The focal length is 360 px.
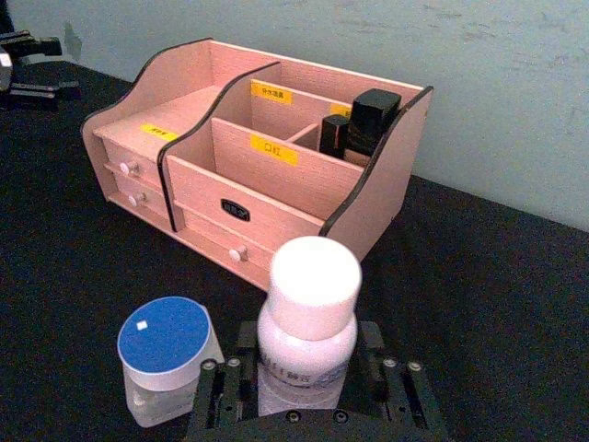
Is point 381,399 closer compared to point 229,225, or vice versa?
point 381,399

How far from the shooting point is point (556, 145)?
0.375 metres

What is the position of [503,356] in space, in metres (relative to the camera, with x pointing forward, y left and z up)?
(0.268, -0.158, -0.101)

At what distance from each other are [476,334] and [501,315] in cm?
3.4

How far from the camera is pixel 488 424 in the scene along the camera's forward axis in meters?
0.231

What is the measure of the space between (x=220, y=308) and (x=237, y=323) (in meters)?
0.022

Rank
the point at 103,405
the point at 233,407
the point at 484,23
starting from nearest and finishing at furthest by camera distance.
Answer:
the point at 233,407, the point at 103,405, the point at 484,23

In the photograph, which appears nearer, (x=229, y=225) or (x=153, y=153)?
(x=229, y=225)

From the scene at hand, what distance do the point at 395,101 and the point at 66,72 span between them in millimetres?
751

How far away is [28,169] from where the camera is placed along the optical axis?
1.479ft

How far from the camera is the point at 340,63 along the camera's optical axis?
45.8 cm

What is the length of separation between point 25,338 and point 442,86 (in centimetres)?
46.1

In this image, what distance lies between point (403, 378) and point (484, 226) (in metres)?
0.306

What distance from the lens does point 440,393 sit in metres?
0.246

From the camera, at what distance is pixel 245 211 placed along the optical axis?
0.281 meters

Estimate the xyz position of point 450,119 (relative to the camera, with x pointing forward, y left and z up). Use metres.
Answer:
(0.419, -0.184, 0.119)

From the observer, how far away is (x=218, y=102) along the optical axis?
1.109ft

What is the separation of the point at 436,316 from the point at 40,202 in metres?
0.425

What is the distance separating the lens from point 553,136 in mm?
372

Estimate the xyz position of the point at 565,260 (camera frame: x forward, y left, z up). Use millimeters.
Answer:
(350, -267, -38)

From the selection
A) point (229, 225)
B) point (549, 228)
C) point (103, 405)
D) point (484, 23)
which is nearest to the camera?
point (103, 405)

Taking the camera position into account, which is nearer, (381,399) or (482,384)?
(381,399)

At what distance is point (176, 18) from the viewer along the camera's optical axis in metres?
0.569
